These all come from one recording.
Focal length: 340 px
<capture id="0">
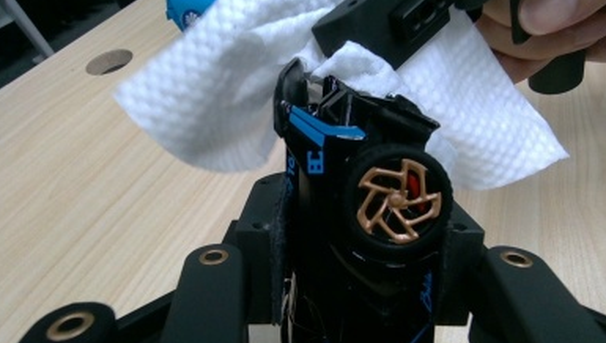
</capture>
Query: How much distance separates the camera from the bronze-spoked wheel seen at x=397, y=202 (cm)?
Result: 6.8
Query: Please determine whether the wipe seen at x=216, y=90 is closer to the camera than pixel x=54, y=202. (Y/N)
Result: Y
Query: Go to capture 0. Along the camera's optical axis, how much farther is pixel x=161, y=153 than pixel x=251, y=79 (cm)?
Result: 18.1
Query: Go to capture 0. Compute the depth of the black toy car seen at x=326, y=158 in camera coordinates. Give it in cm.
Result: 7.2
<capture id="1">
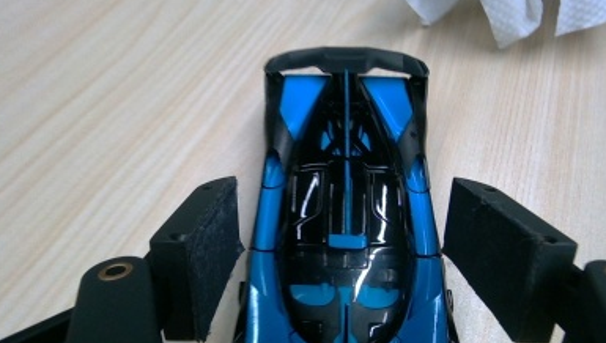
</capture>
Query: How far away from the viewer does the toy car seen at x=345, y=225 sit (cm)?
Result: 10.7
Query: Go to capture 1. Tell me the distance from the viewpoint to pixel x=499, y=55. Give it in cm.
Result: 18.9
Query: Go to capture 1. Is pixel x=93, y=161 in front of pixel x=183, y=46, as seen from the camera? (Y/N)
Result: Y
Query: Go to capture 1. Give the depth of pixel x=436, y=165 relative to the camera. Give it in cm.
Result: 15.4
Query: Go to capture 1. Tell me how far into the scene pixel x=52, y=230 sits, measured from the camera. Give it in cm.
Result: 14.5
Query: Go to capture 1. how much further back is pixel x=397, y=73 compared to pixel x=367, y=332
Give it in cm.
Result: 4.7
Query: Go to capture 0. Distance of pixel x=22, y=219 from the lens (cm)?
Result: 24.0
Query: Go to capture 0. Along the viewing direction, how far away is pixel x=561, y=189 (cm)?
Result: 20.3
